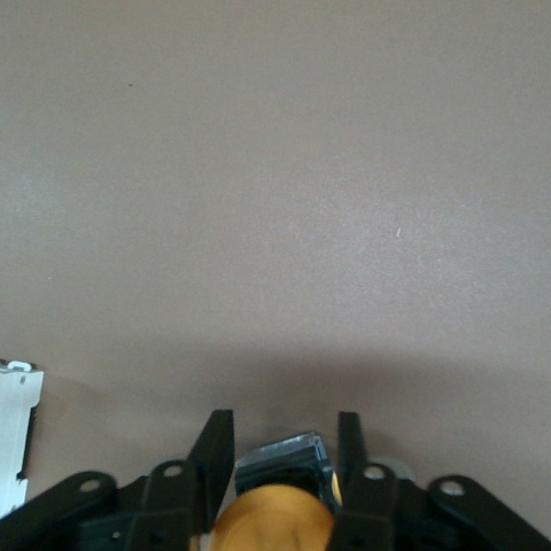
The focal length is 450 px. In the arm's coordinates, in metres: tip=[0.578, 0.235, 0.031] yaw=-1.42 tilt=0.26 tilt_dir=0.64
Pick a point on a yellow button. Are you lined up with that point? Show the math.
Yellow button: pixel (274, 522)
Spot straight below the gripper: (303, 417)
Error right in the image ≈ 0.003 m
Error up in the image ≈ -0.015 m
Image right, in the arm's axes = (cos(yaw), sin(yaw)) = (cos(-1.42), sin(-1.42)) = (0.150, -0.989)
Image up, in the arm's axes = (-sin(yaw), cos(yaw)) = (0.989, 0.150)
Move = error right · image right + error up · image up = 0.003 · (0.150, -0.989) + (-0.015) · (0.989, 0.150) = (-0.014, -0.005) m
New position = tip + move = (0.578, 0.235) + (-0.014, -0.005) = (0.564, 0.230) m
Distance to move = √((-0.014)² + (-0.005)²) = 0.015 m
Lined up (within 0.02 m)? 0.015 < 0.02, so yes
